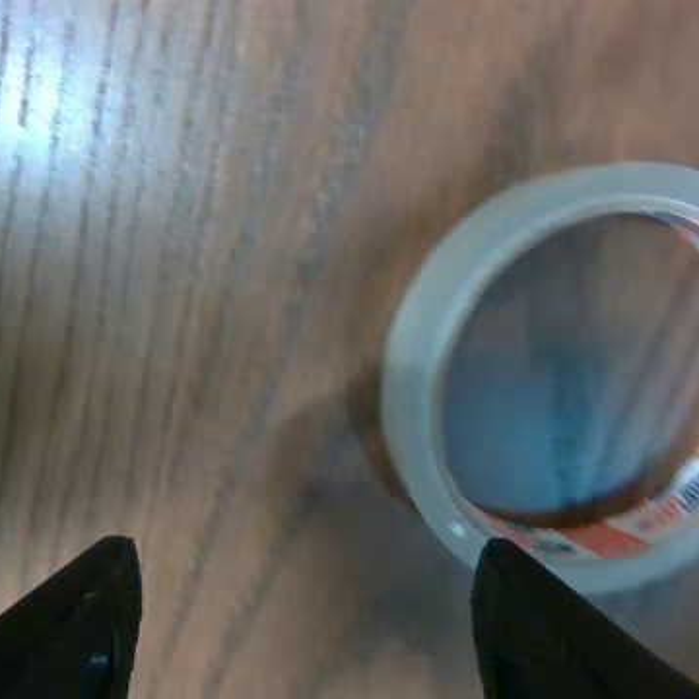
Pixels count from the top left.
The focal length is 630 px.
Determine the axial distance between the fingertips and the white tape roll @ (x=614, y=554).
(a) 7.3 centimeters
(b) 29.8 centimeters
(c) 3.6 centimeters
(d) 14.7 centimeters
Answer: (c)
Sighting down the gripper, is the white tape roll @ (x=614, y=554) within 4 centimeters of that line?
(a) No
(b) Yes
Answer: (a)
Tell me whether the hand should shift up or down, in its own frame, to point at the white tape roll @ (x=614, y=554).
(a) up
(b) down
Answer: (b)
